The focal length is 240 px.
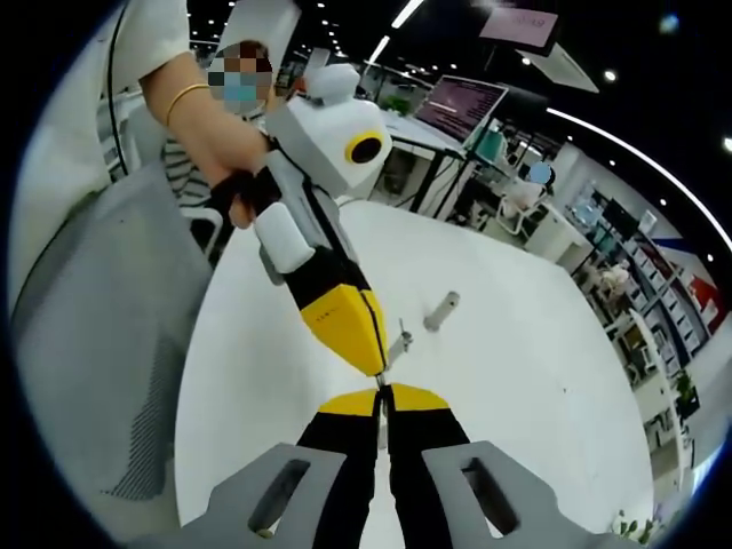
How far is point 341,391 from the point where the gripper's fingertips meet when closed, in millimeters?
118

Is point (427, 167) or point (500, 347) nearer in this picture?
point (500, 347)

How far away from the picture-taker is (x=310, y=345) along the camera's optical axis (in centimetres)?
24.8

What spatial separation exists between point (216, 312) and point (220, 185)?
0.153 m

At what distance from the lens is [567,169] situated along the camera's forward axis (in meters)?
3.863

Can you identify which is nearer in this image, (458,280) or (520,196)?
(458,280)

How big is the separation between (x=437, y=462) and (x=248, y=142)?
0.602 ft

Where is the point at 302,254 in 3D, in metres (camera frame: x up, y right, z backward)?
(0.010, -0.031, -0.096)

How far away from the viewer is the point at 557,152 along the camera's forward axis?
410.0 centimetres

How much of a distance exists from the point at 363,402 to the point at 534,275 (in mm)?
733

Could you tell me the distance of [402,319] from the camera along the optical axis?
0.323 m

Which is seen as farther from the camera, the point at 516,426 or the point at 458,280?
the point at 458,280

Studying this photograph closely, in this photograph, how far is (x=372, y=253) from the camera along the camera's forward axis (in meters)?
0.403

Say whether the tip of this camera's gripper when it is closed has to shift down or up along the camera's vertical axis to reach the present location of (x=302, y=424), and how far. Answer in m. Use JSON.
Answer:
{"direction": "down", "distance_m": 0.072}

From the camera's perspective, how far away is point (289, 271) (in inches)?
3.84

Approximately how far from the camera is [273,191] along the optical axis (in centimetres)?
10.5

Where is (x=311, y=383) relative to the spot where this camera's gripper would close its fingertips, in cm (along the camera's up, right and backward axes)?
(-4.2, -7.0, -9.3)

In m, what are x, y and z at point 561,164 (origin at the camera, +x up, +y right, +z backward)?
(2.706, 4.312, -4.008)

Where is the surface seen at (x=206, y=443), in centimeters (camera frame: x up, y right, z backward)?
(-14.3, -14.9, -13.2)

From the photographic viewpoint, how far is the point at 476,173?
2.042 metres

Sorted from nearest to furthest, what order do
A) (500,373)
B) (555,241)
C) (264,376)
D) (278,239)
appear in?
1. (278,239)
2. (264,376)
3. (500,373)
4. (555,241)

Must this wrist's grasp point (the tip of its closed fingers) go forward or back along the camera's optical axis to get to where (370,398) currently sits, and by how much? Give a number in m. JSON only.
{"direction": "back", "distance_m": 0.029}

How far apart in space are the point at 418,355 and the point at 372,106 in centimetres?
26.8

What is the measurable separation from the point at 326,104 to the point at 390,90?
546.9 cm

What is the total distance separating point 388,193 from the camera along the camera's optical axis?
2.328 m

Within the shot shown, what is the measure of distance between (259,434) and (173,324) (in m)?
0.158

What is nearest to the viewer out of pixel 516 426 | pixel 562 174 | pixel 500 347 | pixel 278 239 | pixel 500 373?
pixel 278 239
